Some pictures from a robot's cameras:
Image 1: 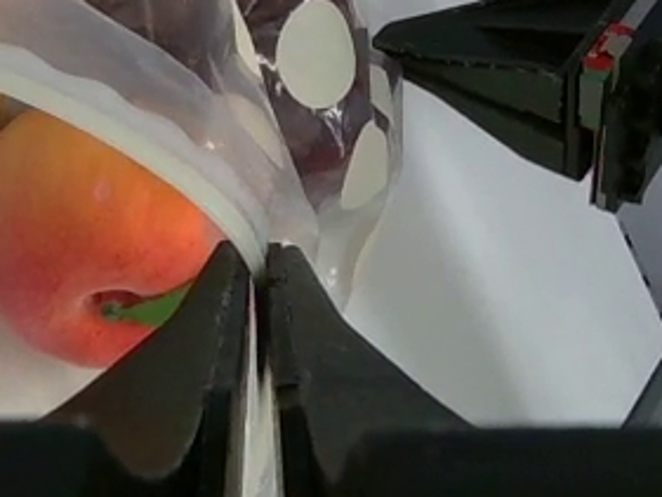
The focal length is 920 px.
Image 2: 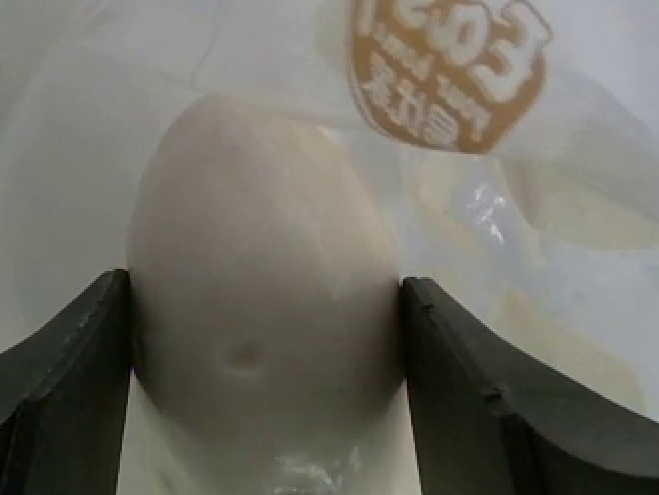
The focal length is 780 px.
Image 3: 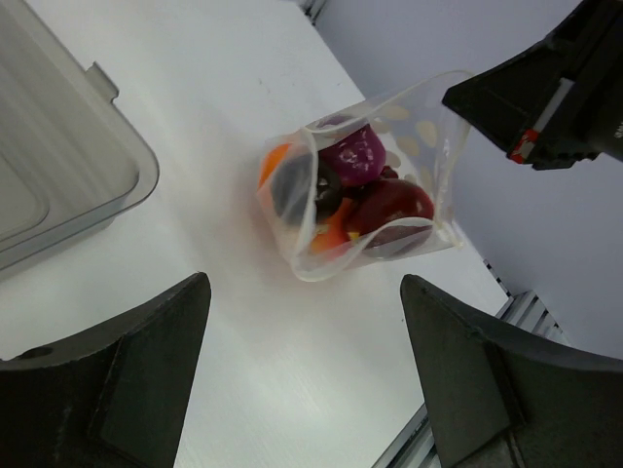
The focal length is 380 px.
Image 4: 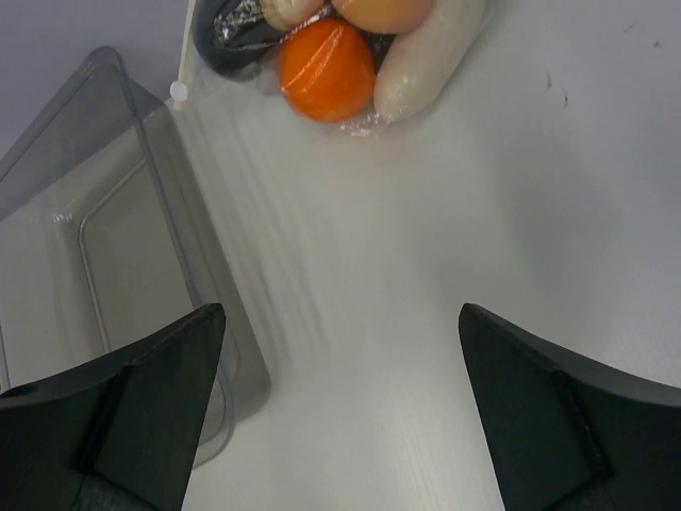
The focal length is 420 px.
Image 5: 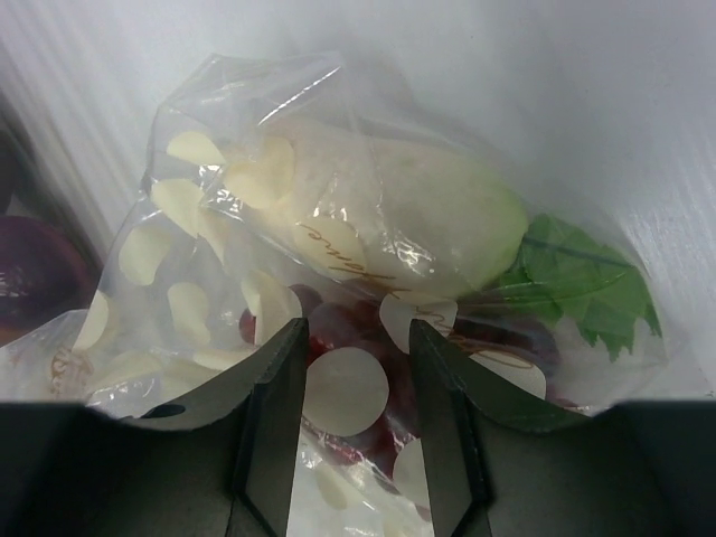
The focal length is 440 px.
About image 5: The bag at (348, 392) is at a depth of 14.6 cm.
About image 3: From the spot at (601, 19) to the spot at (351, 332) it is 34.7 cm.
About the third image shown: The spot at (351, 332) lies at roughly 43.9 cm from the camera.
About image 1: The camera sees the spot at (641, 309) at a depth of 58.2 cm.
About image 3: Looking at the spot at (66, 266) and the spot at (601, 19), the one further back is the spot at (66, 266).
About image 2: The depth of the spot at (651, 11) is 33.9 cm.
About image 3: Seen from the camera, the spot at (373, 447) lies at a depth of 38.6 cm.
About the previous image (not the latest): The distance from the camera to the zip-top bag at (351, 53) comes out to 29.3 cm.
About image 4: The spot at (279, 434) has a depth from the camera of 37.8 cm.
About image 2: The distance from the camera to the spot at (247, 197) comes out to 13.0 cm.
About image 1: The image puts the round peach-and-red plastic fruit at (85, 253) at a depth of 21.6 cm.
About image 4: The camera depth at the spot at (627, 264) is 26.9 cm.
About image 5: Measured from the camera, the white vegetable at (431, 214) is 14.6 cm away.
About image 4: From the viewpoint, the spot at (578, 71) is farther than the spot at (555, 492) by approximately 21.1 cm.
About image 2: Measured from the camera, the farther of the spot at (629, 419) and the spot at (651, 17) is the spot at (651, 17).
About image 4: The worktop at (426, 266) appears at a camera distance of 33.2 cm.
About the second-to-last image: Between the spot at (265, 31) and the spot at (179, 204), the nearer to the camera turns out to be the spot at (265, 31).
